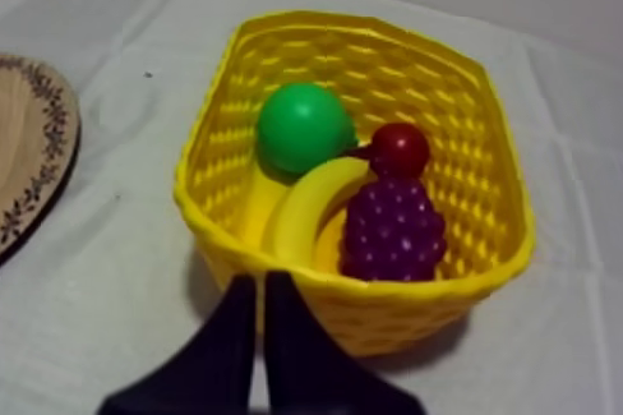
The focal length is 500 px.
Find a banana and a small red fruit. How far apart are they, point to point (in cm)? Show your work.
Banana: at (321, 192), depth ≈ 33.3 cm
Small red fruit: at (397, 143), depth ≈ 35.6 cm
Offset in the image plane ≈ 6.8 cm
Depth offset = 35.6 - 33.3 = 2.3 cm
Distance = sqrt(offset in the image plane^2 + depth offset^2) = sqrt(6.8^2 + 2.3^2) = 7.2 cm
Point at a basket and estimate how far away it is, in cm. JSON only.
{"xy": [401, 78], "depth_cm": 36.7}
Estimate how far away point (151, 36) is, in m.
0.506
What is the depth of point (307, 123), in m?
0.342
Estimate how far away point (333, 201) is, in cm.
33.9
